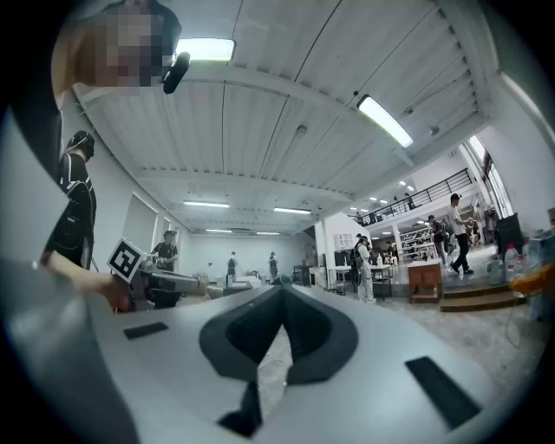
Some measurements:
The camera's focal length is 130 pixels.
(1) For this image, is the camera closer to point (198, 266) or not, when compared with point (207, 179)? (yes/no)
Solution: no
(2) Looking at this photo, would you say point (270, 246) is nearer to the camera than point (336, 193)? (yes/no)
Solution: no
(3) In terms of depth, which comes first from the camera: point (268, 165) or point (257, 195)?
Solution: point (268, 165)
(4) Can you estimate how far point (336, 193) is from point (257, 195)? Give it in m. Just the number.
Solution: 2.22
